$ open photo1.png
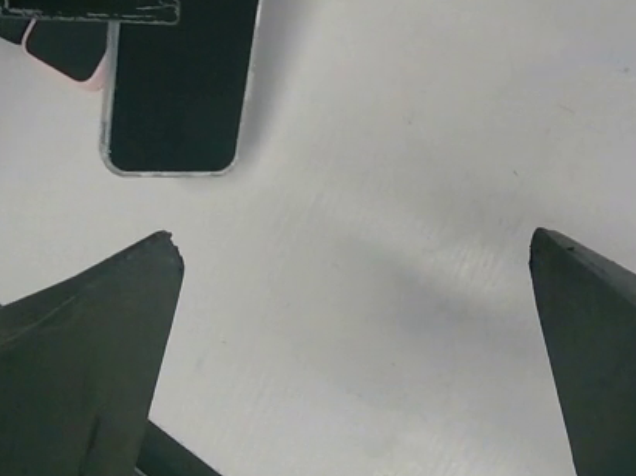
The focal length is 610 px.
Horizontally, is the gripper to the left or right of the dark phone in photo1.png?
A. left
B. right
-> B
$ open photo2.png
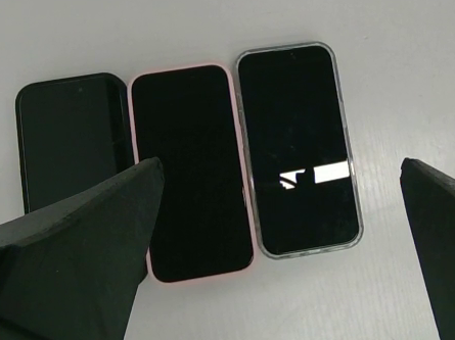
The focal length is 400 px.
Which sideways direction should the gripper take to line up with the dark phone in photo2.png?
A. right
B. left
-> A
